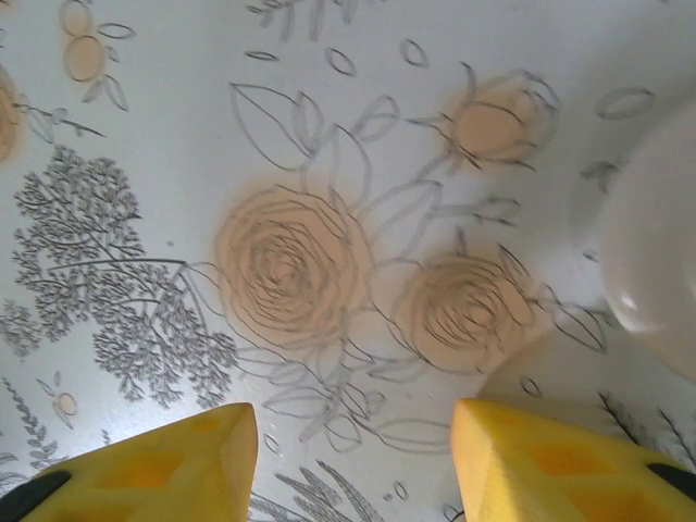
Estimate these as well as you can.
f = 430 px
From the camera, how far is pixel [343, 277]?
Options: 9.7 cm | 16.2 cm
9.7 cm
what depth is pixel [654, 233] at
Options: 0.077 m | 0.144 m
0.077 m
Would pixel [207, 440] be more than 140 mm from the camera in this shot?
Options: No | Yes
No
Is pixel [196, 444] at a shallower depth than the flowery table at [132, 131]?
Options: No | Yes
Yes
